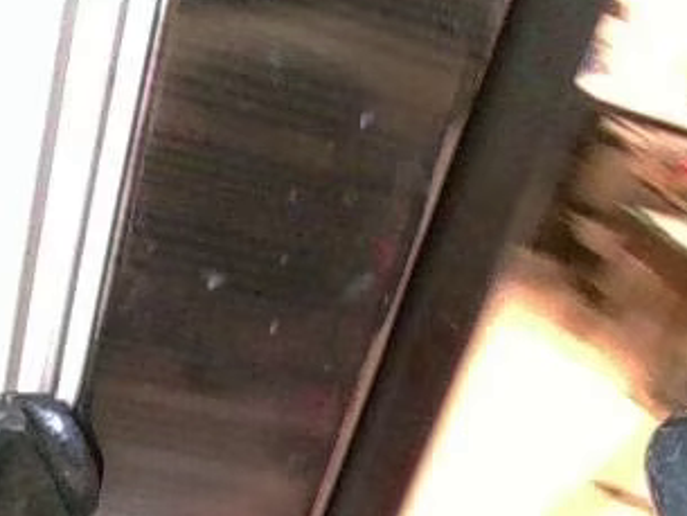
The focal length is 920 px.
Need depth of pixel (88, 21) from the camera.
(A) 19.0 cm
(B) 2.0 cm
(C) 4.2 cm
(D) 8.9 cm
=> (D) 8.9 cm
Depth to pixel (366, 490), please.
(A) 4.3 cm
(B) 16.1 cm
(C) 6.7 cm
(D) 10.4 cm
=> (D) 10.4 cm
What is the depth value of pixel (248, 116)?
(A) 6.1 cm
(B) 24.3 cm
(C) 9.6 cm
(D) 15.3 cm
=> (C) 9.6 cm
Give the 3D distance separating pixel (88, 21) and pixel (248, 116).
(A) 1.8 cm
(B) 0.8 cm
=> (A) 1.8 cm
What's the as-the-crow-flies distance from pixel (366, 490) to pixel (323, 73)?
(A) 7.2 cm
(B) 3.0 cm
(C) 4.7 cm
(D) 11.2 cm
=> (C) 4.7 cm
